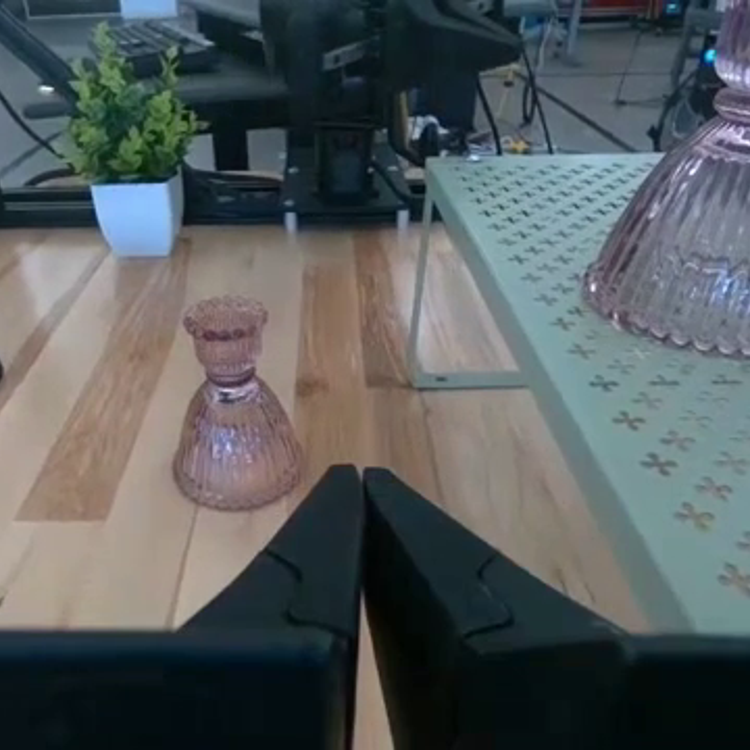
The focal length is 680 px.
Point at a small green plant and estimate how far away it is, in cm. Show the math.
Location: (132, 123)
Endpoints: (81, 102), (187, 108)
Apparent size = sqrt((187 - 81)^2 + (108 - 102)^2) = 106 px
Actual size: about 8.2 cm
Distance from the camera = focal length * actual size / apparent size = 680 * 8.2 / 106 = 52.6 cm
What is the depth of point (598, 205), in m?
0.287
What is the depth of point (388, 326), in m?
0.482
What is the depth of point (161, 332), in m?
0.481
